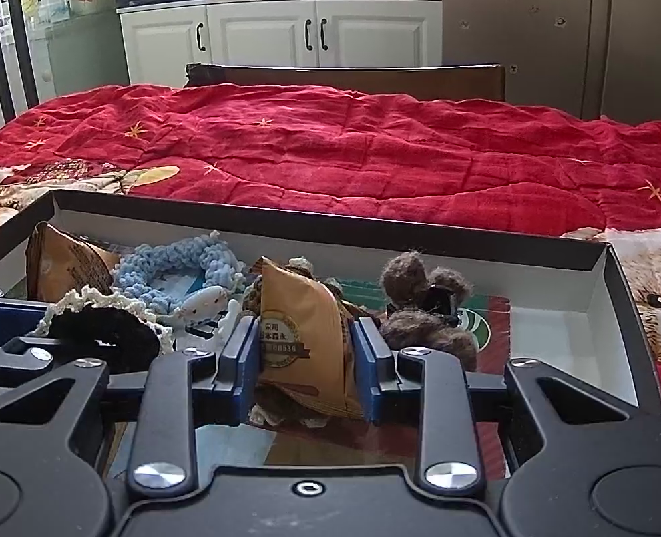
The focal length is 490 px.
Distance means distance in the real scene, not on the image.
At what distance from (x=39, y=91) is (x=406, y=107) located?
1.815 m

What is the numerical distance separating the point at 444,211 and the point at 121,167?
0.272 m

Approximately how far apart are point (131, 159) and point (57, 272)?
22.7 cm

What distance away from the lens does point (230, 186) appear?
0.351 metres

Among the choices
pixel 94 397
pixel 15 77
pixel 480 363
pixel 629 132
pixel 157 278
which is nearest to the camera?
pixel 94 397

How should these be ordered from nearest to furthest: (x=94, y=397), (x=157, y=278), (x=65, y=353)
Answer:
1. (x=94, y=397)
2. (x=65, y=353)
3. (x=157, y=278)

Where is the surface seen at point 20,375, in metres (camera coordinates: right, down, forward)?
(-0.090, 0.034, 0.124)

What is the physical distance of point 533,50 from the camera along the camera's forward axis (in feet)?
3.658

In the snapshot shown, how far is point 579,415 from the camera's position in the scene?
7.5 cm

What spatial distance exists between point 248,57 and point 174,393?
6.119 ft

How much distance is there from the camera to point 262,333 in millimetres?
141

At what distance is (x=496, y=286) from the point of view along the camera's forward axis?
230 millimetres

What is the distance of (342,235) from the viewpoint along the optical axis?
0.242 m

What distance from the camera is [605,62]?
1.061 m

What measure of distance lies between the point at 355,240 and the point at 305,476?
186 mm

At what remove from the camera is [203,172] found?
1.242 ft

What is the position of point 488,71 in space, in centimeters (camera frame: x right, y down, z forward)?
(20.1, -24.1, 56.7)

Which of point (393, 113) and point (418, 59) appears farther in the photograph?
point (418, 59)

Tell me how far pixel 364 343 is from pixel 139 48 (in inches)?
83.96

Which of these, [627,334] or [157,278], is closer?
[627,334]

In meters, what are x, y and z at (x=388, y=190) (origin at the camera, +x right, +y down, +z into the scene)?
(0.040, -0.053, 0.340)

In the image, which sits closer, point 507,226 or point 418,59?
point 507,226

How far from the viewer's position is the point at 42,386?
0.076m
